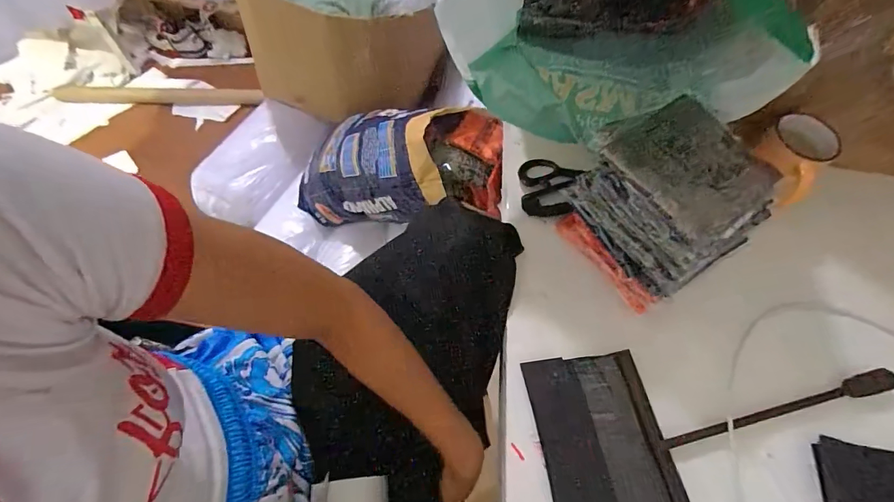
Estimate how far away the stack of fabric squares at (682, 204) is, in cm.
45.5
